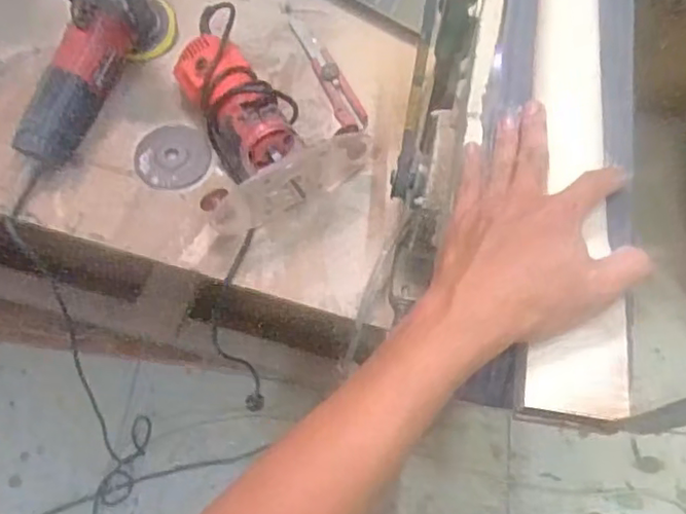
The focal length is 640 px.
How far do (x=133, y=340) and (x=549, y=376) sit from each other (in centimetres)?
113.4

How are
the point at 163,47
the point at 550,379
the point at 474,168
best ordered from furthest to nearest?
the point at 163,47
the point at 474,168
the point at 550,379

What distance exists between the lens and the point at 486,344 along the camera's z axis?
343mm

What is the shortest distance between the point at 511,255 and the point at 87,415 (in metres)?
1.124

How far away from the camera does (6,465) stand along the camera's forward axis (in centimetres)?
125.0

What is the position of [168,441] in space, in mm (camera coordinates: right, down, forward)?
(-357, 377, 1298)

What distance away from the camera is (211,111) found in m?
0.726

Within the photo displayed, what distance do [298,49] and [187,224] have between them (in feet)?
0.926

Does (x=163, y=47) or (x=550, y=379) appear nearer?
(x=550, y=379)

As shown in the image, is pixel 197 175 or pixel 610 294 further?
pixel 197 175

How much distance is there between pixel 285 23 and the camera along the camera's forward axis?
0.853 m

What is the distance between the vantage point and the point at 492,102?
480mm

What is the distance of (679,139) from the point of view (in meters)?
1.484

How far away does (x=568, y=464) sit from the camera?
1306mm

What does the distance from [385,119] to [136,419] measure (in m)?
0.860

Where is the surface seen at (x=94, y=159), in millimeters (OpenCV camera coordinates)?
(-291, -114, 749)

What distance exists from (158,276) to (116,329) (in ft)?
0.823

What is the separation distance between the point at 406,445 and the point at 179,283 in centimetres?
93.2

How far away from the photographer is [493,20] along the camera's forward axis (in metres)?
0.515

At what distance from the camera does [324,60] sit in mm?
830

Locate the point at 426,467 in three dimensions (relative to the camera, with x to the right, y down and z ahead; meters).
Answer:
(0.168, 0.425, 1.292)

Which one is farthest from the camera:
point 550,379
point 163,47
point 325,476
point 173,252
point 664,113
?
point 664,113

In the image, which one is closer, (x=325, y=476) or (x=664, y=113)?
(x=325, y=476)
